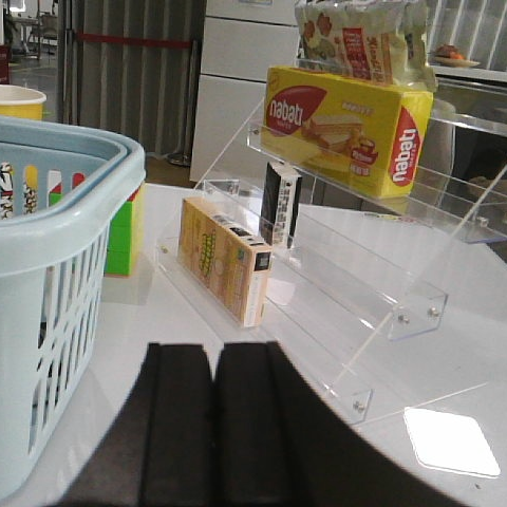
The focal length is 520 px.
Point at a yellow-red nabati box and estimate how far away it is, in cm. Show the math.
Location: (356, 131)
Endpoints: (333, 177), (352, 78)
Size in the image = sqrt((352 - 333)**2 + (177 - 78)**2) = 101 px
Actual size ~ 9.0 cm
Depth = focal length * actual size / size in the image = 520 * 9.0 / 101 = 46.3 cm
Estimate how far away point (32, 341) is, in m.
0.26
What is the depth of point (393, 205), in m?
0.45
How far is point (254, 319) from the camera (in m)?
0.50
